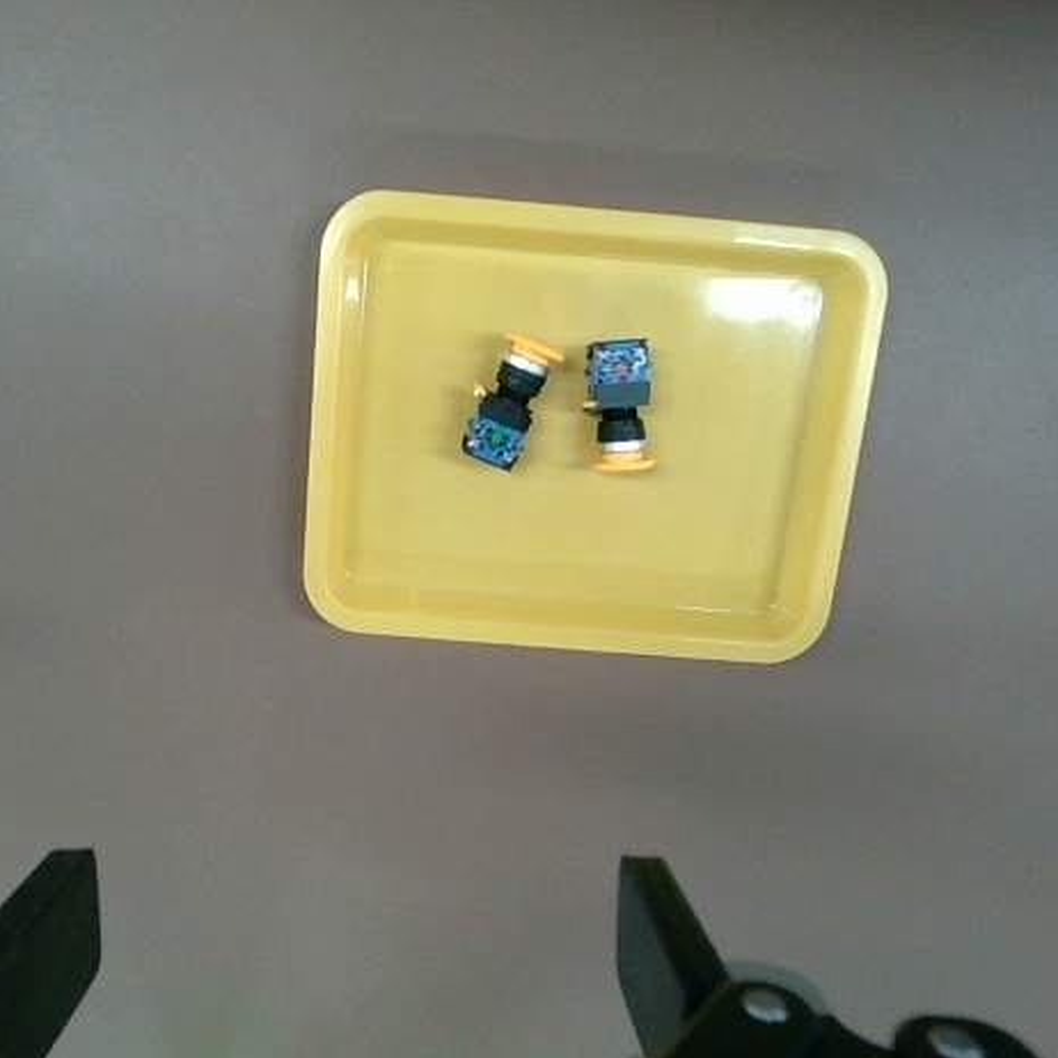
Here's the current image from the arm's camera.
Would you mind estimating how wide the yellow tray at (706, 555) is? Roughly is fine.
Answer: 33 centimeters.
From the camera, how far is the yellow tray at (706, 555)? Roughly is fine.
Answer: 58 centimeters.
